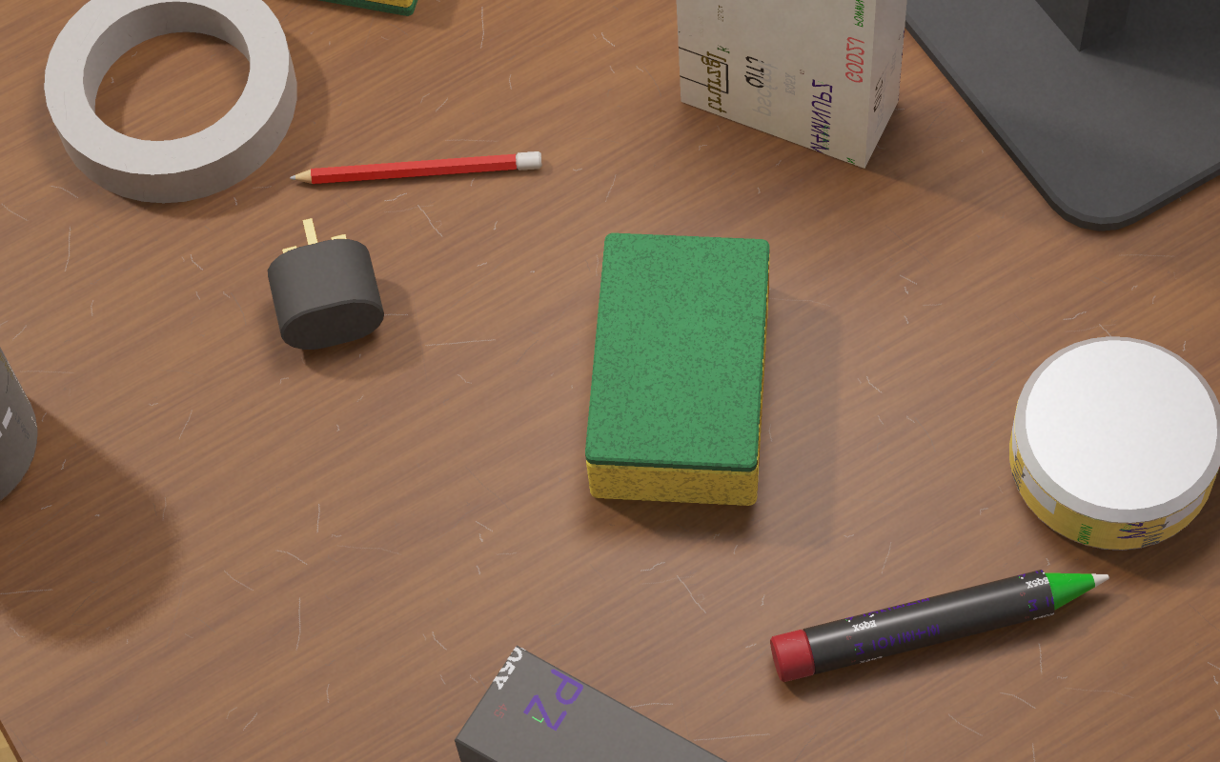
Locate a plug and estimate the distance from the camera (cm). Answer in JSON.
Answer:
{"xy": [325, 291], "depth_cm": 111.4}

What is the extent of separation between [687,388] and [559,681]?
13.8 centimetres

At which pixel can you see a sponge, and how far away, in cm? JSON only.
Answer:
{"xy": [679, 370], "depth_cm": 108.2}

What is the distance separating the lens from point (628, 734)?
3.313ft

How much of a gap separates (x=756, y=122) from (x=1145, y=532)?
0.260 m

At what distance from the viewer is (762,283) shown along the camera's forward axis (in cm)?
109.9

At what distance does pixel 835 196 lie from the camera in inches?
45.80

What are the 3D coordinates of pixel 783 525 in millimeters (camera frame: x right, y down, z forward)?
(72, 60, 1090)

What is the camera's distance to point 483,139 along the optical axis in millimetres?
1187

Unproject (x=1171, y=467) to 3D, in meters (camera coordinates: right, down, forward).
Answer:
(0.226, 0.035, 1.055)

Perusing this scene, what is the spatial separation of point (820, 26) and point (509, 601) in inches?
10.67

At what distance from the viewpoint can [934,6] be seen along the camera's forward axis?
119.6cm

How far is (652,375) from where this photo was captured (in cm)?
108.2

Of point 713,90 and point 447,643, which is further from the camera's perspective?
point 713,90

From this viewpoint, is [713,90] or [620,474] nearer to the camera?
[620,474]

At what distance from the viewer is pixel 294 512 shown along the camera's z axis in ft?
3.623

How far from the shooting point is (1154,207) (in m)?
1.145

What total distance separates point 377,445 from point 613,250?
0.427ft
